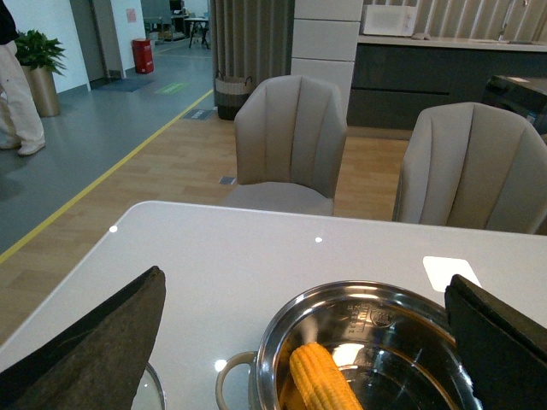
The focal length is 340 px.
I need the actual distance from the pot at pixel (x=282, y=342) to the corn at pixel (x=324, y=379), not the on-screen one. Use m. Reply in plain English.
Answer:
The estimated distance from the corn at pixel (x=324, y=379) to the pot at pixel (x=282, y=342) is 0.057 m.
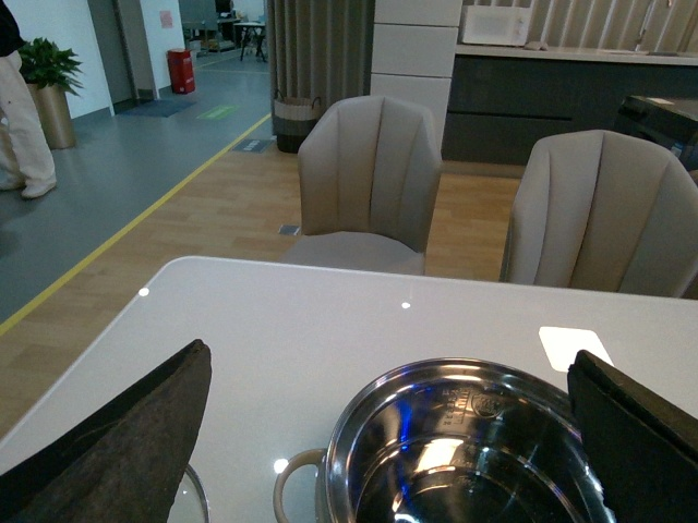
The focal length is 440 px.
I need the actual distance from the spot at pixel (x=378, y=146) to the spot at pixel (x=139, y=482), not the on-screen one. Use m. Reply in plain English.
Answer:
The estimated distance from the spot at pixel (x=139, y=482) to the spot at pixel (x=378, y=146) is 1.430 m.
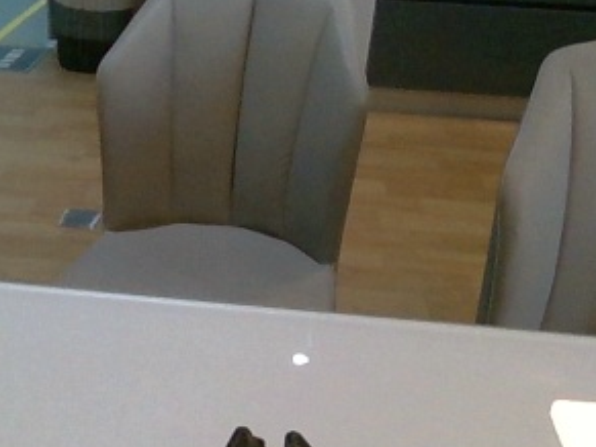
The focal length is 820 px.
I need the actual distance from the spot at pixel (x=9, y=404) to the spot at pixel (x=322, y=261), not the on-screen one. Use m. Reply in plain English.
Answer:
The estimated distance from the spot at pixel (x=322, y=261) to the spot at pixel (x=9, y=404) is 0.922 m.
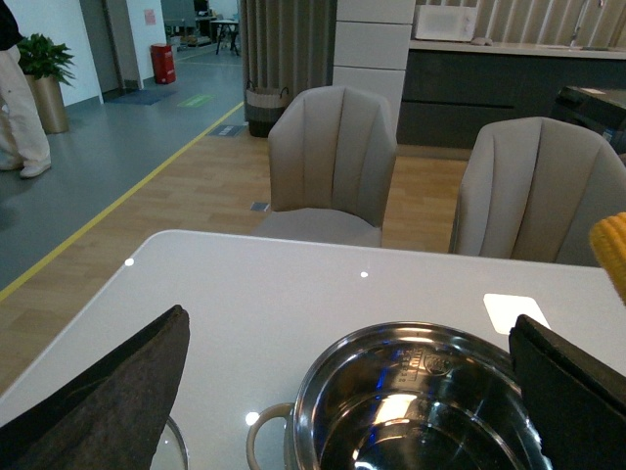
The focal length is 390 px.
I need the actual distance from the pot at pixel (x=411, y=401) to the spot at pixel (x=108, y=406), not the on-screen one. Use m. Reply in plain English.
Answer:
The estimated distance from the spot at pixel (x=108, y=406) to the pot at pixel (x=411, y=401) is 0.390 m.
